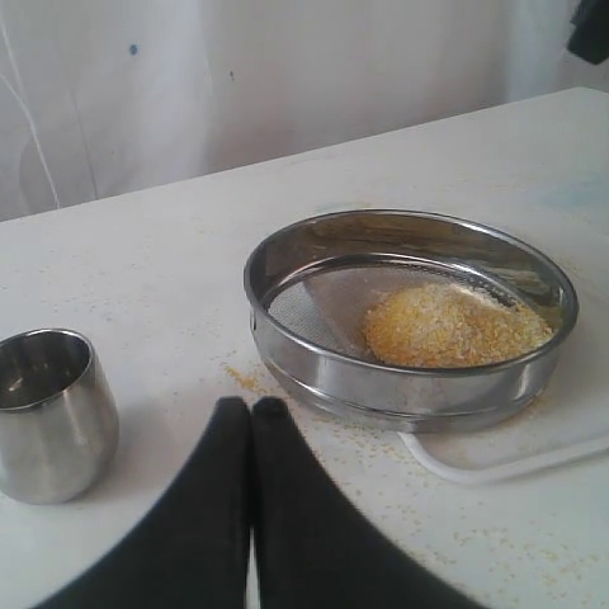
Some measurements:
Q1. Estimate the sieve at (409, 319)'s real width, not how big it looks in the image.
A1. 18.0 cm

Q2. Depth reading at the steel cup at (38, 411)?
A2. 30.6 cm

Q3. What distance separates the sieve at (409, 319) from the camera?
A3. 45.0 cm

